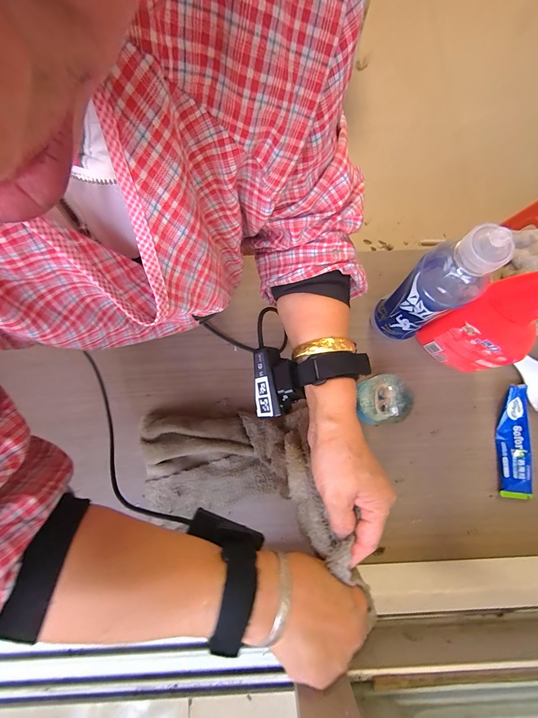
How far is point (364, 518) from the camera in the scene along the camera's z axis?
261mm

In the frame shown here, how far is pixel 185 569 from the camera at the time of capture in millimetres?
220

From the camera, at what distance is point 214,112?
0.536 feet

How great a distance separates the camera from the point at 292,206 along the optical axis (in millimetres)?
251

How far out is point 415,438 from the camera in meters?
0.443

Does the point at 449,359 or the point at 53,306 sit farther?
the point at 449,359

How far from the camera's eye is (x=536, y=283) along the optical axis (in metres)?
0.274

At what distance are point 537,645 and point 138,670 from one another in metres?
0.397

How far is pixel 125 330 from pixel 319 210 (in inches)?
7.99

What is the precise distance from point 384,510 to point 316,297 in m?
0.190

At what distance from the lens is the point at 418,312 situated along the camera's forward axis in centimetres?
36.3

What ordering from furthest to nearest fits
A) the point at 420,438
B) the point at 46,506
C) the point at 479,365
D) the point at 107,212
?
the point at 420,438 > the point at 479,365 > the point at 107,212 > the point at 46,506

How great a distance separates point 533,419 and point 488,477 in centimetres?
10.5

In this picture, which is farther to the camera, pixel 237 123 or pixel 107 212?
pixel 107 212

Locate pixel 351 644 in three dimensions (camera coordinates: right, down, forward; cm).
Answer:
(6.2, 21.7, 23.7)

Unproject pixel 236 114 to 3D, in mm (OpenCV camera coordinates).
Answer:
(-17, -126, 161)

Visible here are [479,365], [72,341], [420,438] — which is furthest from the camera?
[420,438]

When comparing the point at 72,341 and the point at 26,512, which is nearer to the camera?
the point at 26,512

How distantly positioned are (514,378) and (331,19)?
491 millimetres

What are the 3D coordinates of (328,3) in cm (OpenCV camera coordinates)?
(2.7, -16.1, 14.1)

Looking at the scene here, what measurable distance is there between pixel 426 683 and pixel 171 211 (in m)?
0.427

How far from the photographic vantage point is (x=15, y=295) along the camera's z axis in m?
0.199

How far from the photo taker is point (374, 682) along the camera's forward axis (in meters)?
0.271
